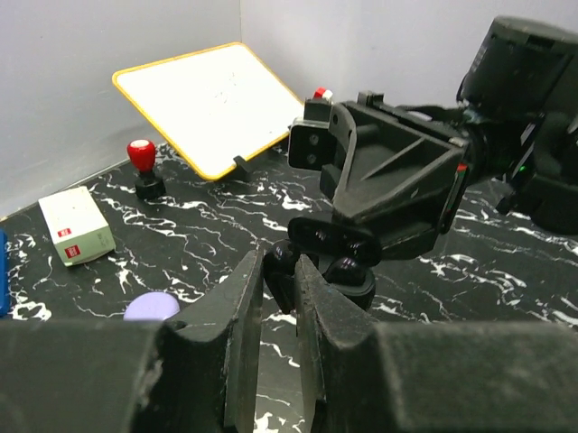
[INFO] distant one of the spot at [209, 415], the spot at [237, 102]: The spot at [237, 102].
[INFO] distant one of the spot at [286, 408], the spot at [13, 122]: The spot at [13, 122].
[INFO] distant one of the spot at [124, 198], the spot at [273, 326]: The spot at [124, 198].
[INFO] measured depth of the spot at [457, 404]: 2.9 centimetres.
[INFO] line length the spot at [286, 408] to the spot at [237, 102]: 47.4 centimetres.
